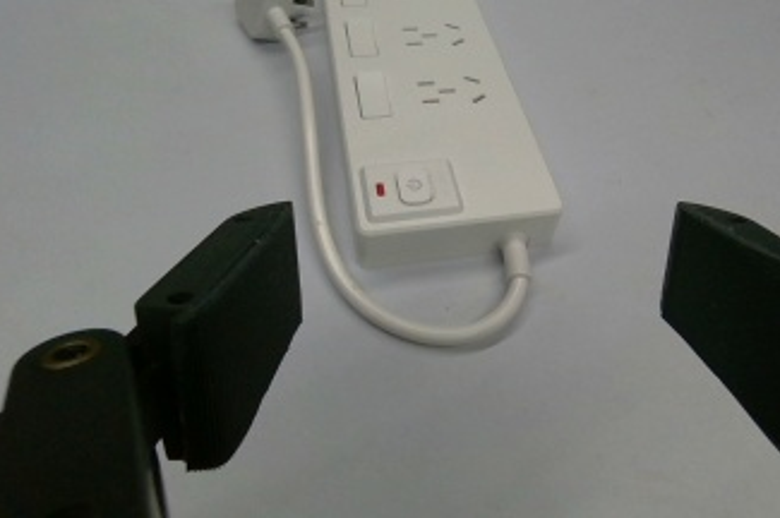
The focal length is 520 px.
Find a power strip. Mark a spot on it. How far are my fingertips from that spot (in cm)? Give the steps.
Where the fingertips would meet: at (495, 239), depth ~ 11.2 cm
Power strip: at (454, 190), depth ~ 21.3 cm
Forward = object depth - fingertip depth = 21.3 - 11.2 = 10.1 cm
Right of the fingertips ~ -0.8 cm
Down from the fingertips ~ -1.8 cm
Total distance = sqrt(forward**2 + right**2 + down**2) = sqrt(10.1**2 + (-0.8)**2 + (-1.8)**2) = 10.3 cm
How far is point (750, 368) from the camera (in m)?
0.084
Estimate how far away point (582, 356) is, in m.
0.205
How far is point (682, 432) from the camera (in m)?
0.191
